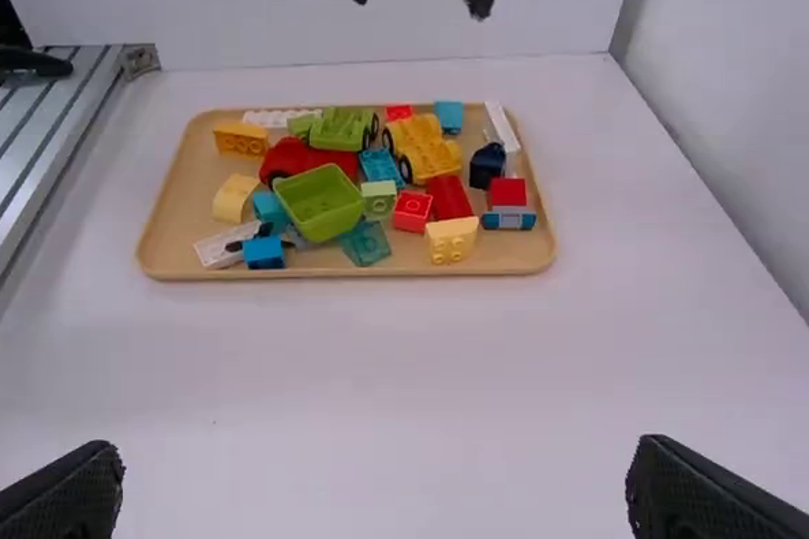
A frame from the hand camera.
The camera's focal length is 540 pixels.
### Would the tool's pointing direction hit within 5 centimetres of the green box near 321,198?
No.

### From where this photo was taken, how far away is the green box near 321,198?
50.1 centimetres.

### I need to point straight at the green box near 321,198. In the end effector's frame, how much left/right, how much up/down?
Left: 5.3 centimetres; down: 8.4 centimetres.

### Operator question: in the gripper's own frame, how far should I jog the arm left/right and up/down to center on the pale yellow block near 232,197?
Left: 13.8 centimetres; down: 8.5 centimetres.

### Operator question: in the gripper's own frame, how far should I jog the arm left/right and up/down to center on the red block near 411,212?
Right: 3.0 centimetres; down: 9.3 centimetres.

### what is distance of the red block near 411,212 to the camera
49.3 centimetres.

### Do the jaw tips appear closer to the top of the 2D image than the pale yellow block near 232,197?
No.

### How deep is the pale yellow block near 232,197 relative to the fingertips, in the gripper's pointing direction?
41.7 centimetres.

